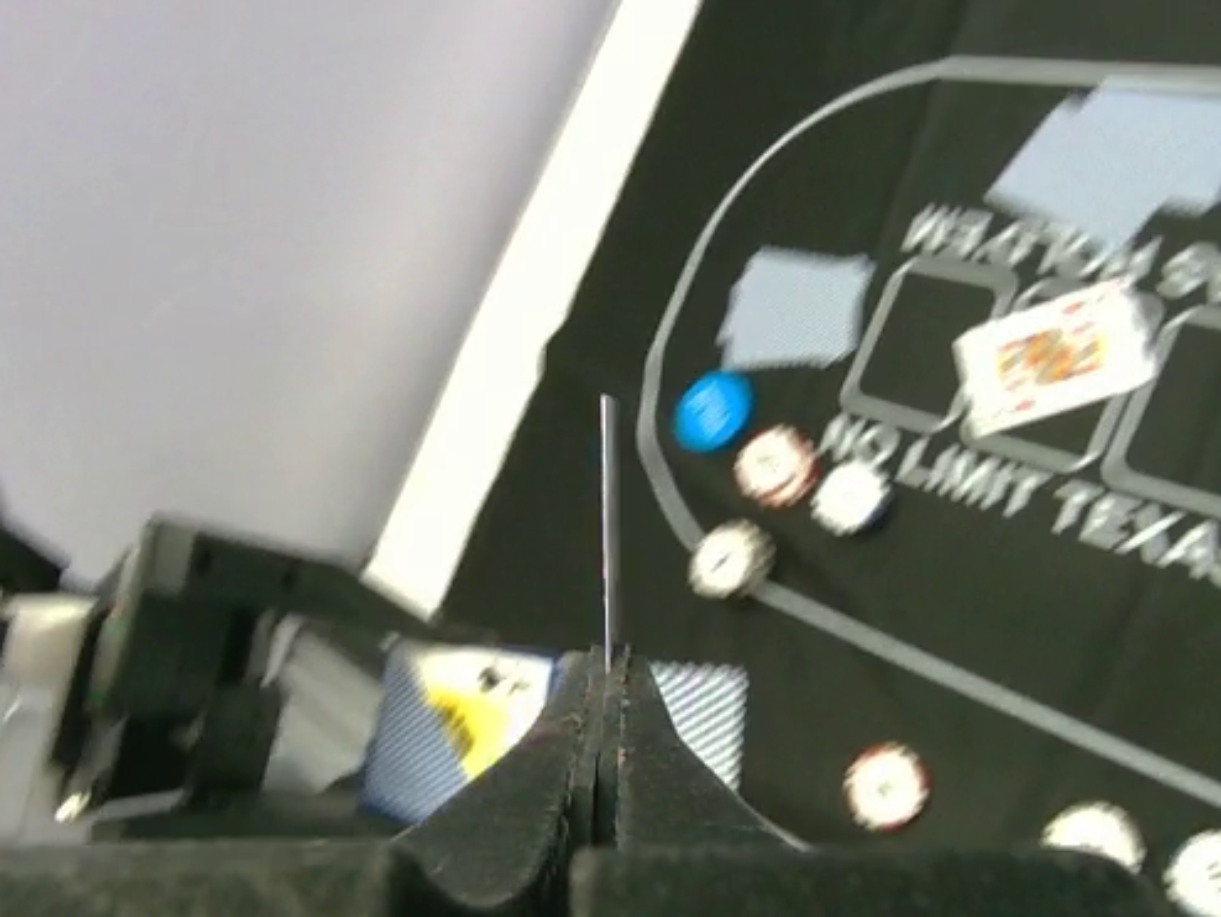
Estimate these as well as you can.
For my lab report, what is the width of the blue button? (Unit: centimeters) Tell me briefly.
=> Just about 5.7 cm.
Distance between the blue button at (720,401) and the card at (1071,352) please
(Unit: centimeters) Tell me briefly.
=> The distance is about 21.2 cm.
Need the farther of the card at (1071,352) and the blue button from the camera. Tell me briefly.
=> Probably the blue button.
